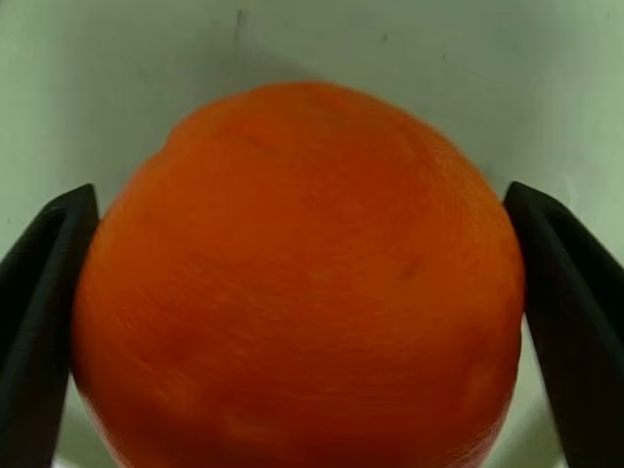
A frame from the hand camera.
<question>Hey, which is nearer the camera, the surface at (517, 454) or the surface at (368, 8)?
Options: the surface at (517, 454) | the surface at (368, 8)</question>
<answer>the surface at (368, 8)</answer>
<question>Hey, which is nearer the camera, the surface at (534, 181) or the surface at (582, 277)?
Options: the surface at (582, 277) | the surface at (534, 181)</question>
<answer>the surface at (582, 277)</answer>
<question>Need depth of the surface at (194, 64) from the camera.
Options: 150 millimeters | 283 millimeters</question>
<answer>150 millimeters</answer>
